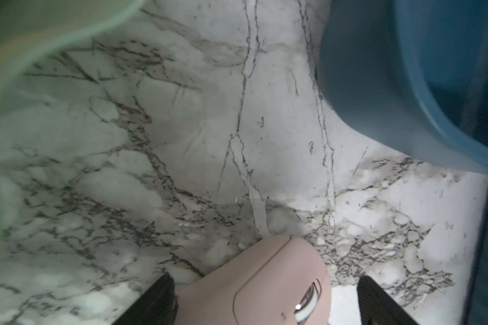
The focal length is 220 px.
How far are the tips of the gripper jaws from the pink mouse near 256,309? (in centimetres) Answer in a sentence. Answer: The straight-line distance between the gripper tips and the pink mouse near 256,309 is 0.9 centimetres.
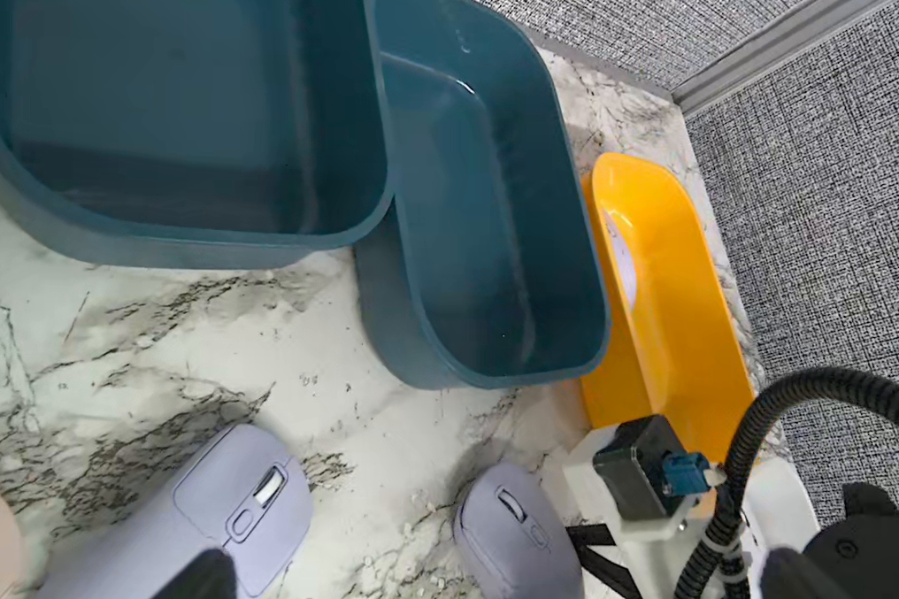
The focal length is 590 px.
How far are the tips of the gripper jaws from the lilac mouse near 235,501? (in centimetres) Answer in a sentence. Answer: The straight-line distance between the gripper tips and the lilac mouse near 235,501 is 17.1 centimetres.
